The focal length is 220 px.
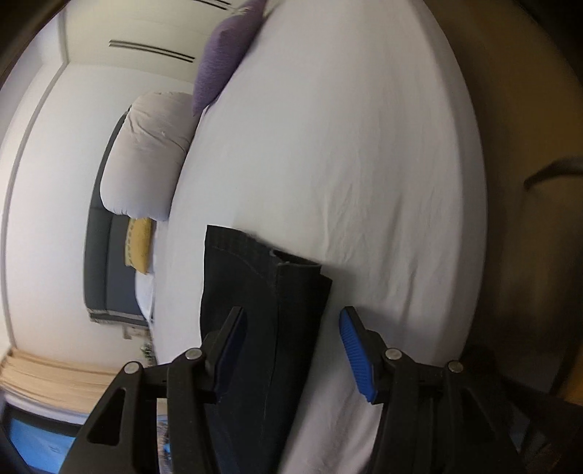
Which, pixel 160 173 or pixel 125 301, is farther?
pixel 125 301

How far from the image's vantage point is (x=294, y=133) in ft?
0.693

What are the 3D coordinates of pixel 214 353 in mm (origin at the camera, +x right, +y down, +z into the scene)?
(-34, 43, 82)

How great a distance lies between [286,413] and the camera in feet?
0.465

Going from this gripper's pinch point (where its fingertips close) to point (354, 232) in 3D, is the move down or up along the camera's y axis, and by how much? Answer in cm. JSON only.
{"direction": "up", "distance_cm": 4.9}

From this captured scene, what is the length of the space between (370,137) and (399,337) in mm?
132

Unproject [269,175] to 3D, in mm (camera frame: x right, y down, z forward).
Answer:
(-30, -84, 237)

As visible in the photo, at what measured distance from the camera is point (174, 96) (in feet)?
2.300

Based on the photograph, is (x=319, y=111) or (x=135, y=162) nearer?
(x=319, y=111)

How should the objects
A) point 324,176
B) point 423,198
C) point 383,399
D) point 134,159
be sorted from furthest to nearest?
point 134,159
point 324,176
point 423,198
point 383,399

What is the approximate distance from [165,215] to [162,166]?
0.214 metres

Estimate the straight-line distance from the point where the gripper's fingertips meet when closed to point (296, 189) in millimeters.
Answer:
114

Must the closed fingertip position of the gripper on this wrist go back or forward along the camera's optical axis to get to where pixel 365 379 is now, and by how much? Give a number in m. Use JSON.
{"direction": "back", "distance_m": 0.055}

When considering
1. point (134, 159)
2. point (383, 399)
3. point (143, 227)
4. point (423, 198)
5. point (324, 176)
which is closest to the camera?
point (383, 399)

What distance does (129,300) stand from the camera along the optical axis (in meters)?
1.556

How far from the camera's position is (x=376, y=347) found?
0.086 meters

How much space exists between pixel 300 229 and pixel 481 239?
135 mm

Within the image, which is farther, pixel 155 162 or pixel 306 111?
pixel 155 162

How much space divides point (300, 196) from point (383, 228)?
8.7 centimetres

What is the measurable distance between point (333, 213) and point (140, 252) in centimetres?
143.1

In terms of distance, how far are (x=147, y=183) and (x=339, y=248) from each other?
90.8 cm

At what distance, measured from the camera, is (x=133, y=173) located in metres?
0.691

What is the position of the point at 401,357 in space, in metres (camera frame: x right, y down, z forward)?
(0.043, 0.043, 0.076)

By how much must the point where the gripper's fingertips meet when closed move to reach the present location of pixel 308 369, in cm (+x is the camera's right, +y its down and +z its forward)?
(0.7, 4.9, 1.6)

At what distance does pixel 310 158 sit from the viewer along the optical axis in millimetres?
187

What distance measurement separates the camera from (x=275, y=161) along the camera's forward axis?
0.231 metres

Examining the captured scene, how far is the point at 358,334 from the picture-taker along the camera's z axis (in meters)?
0.096
